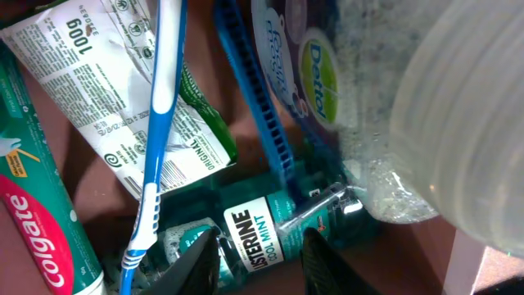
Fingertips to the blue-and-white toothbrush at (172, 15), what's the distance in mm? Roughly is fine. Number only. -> 83
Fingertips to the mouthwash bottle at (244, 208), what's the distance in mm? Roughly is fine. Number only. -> 54
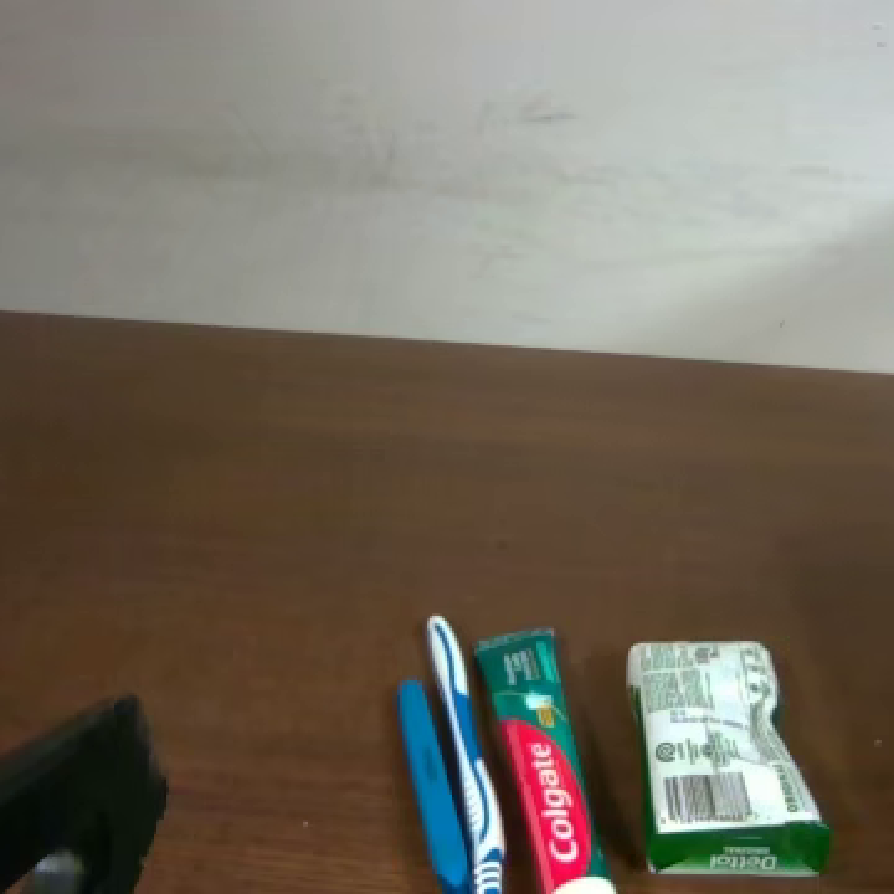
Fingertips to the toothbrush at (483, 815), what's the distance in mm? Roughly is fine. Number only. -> 188
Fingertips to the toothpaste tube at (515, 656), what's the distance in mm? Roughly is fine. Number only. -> 239
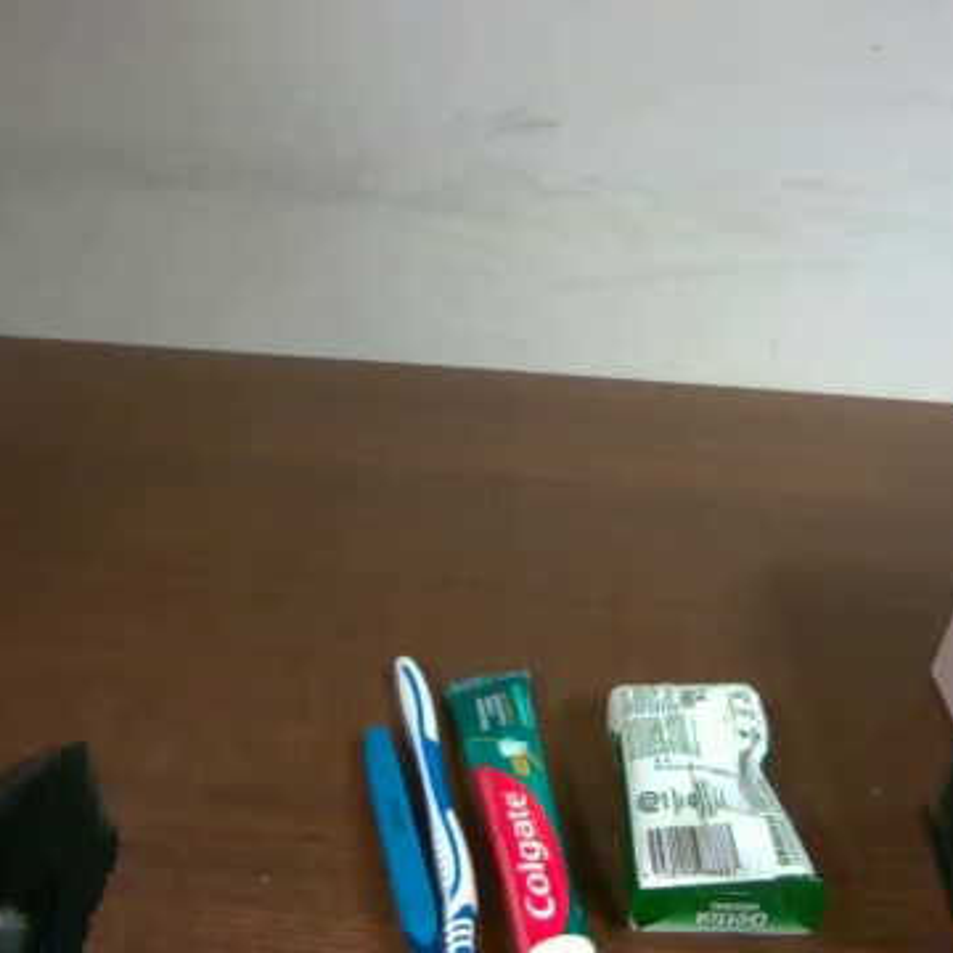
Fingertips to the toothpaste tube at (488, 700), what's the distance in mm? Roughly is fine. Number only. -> 238
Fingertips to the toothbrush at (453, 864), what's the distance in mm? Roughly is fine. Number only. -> 189
